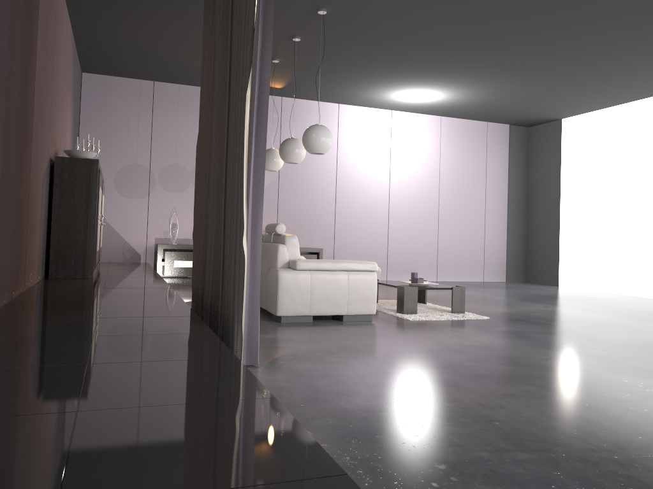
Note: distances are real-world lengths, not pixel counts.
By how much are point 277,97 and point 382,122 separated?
192 centimetres

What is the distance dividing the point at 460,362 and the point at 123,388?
93.8 inches

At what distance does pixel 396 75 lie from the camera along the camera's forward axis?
7.78 metres

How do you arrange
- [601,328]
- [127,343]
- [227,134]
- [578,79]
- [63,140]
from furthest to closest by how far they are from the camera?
[578,79], [63,140], [601,328], [227,134], [127,343]

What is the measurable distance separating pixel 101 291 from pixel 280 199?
5.26m

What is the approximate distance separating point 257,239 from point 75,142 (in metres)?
5.55

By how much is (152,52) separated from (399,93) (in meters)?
3.71

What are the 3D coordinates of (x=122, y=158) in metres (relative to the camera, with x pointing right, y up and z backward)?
(-3.02, 0.86, -8.34)

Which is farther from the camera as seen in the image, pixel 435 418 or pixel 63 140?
pixel 63 140

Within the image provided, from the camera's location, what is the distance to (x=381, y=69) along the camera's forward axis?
24.7 feet

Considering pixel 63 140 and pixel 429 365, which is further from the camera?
pixel 63 140

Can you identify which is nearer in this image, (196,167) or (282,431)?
(282,431)

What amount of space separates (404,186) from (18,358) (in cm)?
846

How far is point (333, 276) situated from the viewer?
16.2ft

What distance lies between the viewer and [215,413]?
1393 mm

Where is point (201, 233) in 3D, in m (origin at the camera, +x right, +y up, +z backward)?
(-0.89, -0.12, -4.05)

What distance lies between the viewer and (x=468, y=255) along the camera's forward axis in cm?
1039

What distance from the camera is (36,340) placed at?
222cm

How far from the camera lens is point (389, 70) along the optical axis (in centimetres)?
756

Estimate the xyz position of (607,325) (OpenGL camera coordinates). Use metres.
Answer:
(2.64, -1.02, -5.30)

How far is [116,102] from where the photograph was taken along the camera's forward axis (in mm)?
8324

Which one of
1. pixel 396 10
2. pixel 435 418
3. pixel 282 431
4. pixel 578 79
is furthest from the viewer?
pixel 578 79

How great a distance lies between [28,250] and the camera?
3978 millimetres
